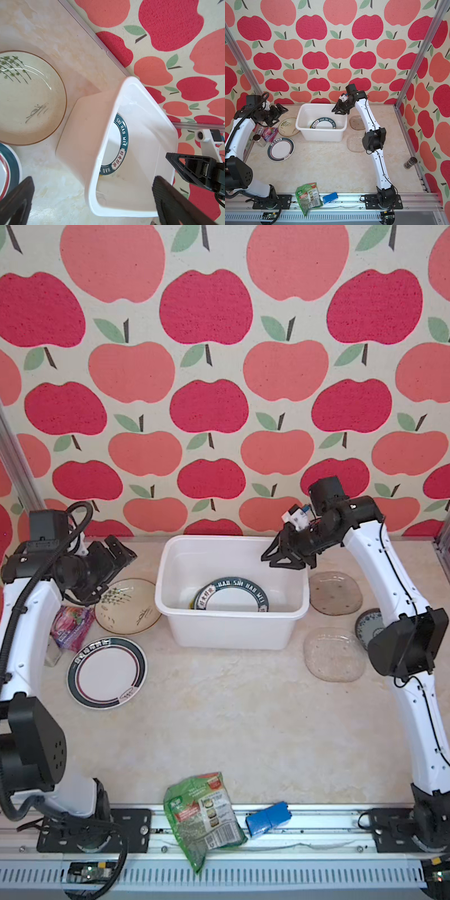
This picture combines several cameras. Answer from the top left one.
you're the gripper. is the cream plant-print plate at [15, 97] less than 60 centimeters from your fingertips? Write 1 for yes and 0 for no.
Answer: 1
